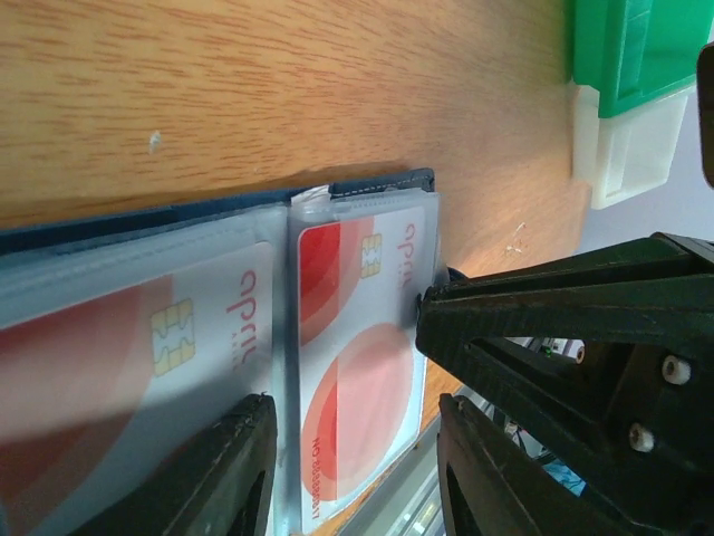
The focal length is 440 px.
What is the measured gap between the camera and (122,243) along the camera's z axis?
65mm

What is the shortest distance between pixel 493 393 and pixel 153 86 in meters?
0.11

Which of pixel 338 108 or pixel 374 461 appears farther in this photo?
pixel 374 461

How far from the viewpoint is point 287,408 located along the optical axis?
0.342 feet

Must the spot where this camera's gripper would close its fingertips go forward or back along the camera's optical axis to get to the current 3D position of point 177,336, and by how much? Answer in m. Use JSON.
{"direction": "back", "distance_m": 0.025}

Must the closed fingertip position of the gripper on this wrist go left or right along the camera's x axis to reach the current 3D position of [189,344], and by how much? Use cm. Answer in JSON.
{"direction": "left", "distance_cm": 2.8}

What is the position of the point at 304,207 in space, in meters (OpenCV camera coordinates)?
(-0.011, -0.013, 0.099)

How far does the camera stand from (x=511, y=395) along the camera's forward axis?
12.4 centimetres

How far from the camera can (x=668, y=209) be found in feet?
1.88

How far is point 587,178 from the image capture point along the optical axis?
1.313ft

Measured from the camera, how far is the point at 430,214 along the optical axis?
0.14 meters

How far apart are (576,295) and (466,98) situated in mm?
100

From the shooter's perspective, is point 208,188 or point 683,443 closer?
point 208,188

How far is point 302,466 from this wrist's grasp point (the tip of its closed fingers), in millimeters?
26

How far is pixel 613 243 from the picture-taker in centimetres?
62.2

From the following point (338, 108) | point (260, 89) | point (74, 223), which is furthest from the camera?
point (338, 108)

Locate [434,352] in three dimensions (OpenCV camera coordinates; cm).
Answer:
(2.4, 2.6, 13.2)

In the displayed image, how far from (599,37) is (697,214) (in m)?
0.41

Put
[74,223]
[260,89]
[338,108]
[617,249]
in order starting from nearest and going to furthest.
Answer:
1. [74,223]
2. [260,89]
3. [338,108]
4. [617,249]

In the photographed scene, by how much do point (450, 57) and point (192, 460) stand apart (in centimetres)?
15.1

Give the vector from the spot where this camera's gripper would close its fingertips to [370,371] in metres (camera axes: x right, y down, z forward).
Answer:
(0.004, -0.003, 0.031)

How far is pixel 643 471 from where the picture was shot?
0.11 metres

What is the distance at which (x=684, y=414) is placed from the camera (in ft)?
0.34

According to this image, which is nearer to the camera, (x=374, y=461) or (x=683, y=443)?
(x=683, y=443)

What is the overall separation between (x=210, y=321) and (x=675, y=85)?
0.37 meters

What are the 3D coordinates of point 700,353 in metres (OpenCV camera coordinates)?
(0.079, 0.020, 0.098)

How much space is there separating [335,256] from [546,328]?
0.06 meters
